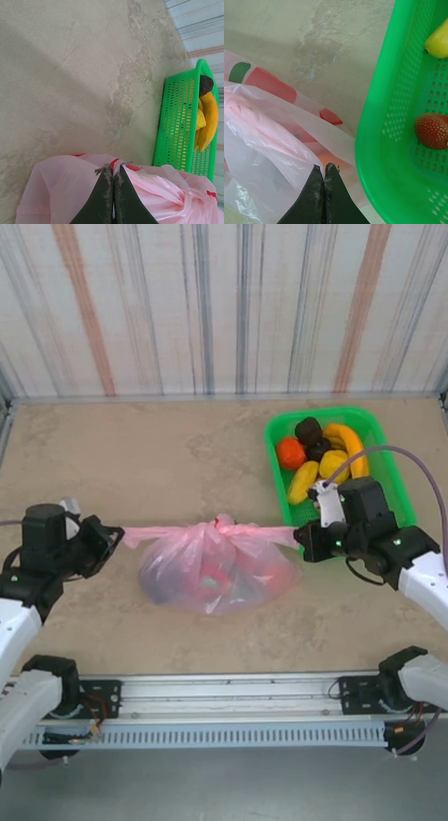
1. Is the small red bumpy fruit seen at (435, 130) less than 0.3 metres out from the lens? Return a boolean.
True
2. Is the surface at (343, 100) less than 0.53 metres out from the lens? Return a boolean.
True
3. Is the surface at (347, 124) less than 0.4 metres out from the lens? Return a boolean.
True
